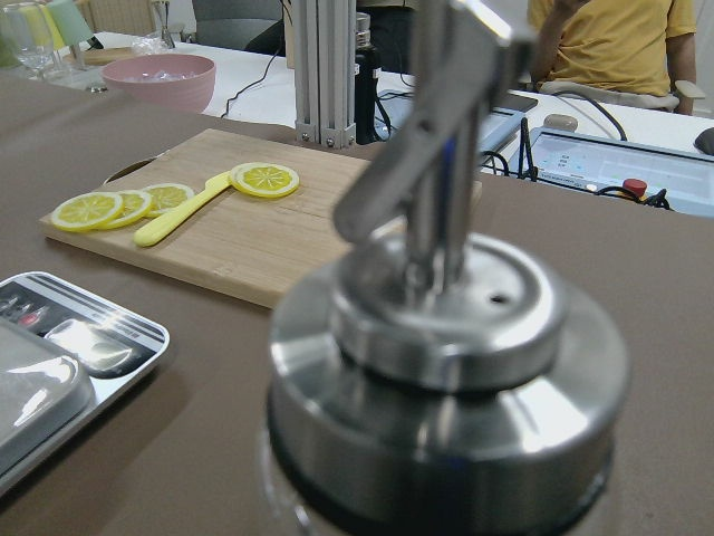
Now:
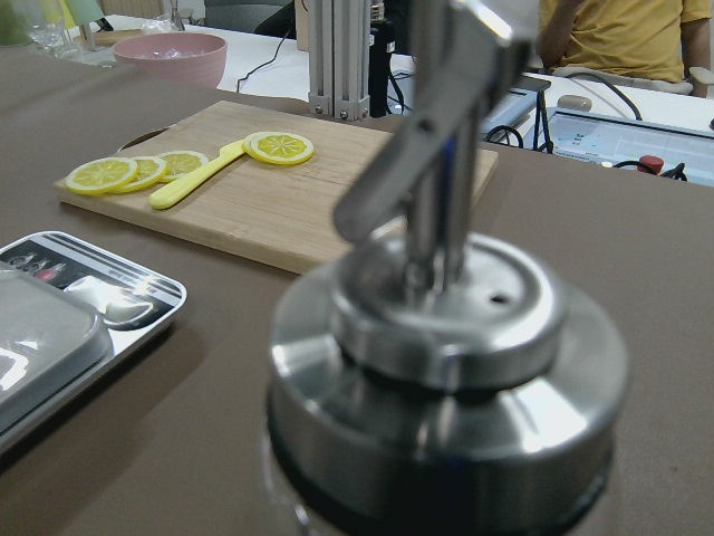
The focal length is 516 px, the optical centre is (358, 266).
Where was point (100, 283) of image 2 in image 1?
[83, 327]
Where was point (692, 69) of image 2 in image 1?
[677, 83]
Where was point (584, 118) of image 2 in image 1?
[569, 139]
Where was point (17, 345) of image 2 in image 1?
[0, 399]
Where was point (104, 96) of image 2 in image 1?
[92, 123]
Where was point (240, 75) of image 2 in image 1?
[229, 94]
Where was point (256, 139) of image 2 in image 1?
[241, 171]
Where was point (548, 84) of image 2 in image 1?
[535, 102]
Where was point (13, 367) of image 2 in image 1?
out of view
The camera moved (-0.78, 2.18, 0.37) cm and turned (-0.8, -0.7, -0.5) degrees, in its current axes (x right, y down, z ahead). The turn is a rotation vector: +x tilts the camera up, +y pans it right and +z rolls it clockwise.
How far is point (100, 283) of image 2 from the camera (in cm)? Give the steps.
Same point in image 1: (83, 327)
Lens distortion: small
Without the rotation = (83, 327) rotated by (0.8, 0.7, 0.5) degrees = (91, 317)
Disparity in y = 317 - 283 = 34 px
Pixels from centre = 317 - 266 = 51 px
Depth = (focal length * move down - pixels from centre * move ahead) / disparity = (516 * 2.18 - 51 * 0.37) / 34 = (1124.88 - 18.87) / 34 = 1106.01 / 34 = 32.5 cm
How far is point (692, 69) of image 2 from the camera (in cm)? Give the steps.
Same point in image 1: (677, 83)
Lens distortion: small
Without the rotation = (677, 83) rotated by (0.8, 0.7, 0.5) degrees = (689, 76)
Disparity in y = 76 - 69 = 7 px, too small to triangulate
Depth: about 162.8 cm
